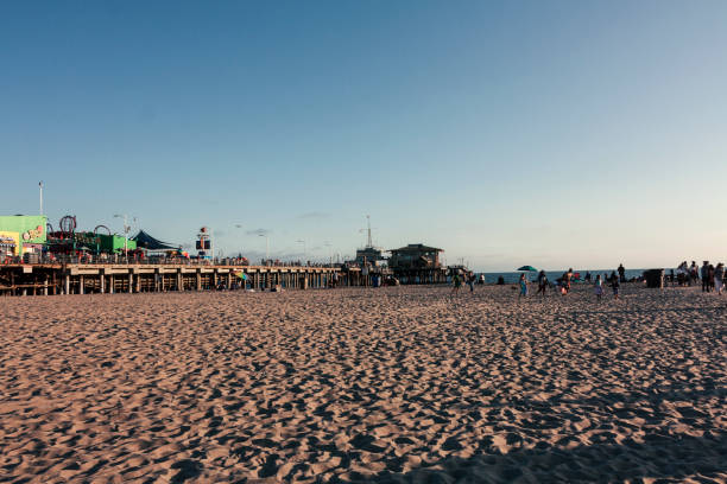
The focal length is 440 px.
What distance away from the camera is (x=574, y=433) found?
455cm

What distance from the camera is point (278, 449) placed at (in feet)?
13.9

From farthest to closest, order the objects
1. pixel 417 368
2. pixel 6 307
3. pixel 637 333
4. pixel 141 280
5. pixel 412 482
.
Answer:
pixel 141 280, pixel 6 307, pixel 637 333, pixel 417 368, pixel 412 482

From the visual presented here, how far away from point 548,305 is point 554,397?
13329 millimetres

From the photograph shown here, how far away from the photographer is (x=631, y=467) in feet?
12.4

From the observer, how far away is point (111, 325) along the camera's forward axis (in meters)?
12.0

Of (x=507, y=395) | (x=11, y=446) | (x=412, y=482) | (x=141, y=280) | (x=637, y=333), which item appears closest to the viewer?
(x=412, y=482)

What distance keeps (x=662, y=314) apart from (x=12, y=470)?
15987 mm

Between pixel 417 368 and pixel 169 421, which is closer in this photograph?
pixel 169 421

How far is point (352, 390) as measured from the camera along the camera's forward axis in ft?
19.7

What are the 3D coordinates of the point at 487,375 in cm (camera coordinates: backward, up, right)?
(-677, -207, 192)

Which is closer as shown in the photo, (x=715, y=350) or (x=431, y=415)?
(x=431, y=415)

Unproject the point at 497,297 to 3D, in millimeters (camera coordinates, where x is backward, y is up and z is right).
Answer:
(-23391, -2956, 7152)

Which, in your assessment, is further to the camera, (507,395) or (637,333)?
(637,333)

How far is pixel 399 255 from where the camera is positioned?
231 feet

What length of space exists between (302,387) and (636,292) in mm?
24693

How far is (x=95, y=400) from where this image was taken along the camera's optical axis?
5652 millimetres

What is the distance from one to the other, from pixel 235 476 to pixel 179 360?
15.5ft

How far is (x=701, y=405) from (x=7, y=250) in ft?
135

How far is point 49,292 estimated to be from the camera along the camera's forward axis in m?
30.6

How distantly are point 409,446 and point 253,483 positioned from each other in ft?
4.97

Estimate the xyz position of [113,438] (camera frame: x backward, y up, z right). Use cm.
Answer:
(-450, -203, -258)

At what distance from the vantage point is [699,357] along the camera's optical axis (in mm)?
7645
